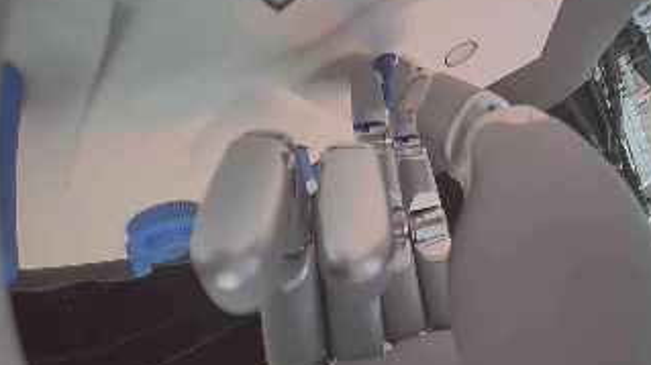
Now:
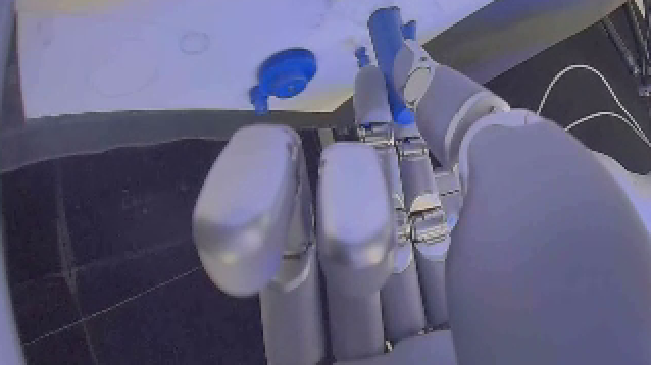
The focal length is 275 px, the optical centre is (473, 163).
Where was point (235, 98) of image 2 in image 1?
[120, 249]
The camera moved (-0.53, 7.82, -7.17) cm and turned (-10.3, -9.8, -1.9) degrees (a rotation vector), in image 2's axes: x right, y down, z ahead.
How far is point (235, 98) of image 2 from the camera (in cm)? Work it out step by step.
Same point in image 1: (120, 249)
Lens distortion: too large to triangulate
Depth by eye ≈ 22.8 cm
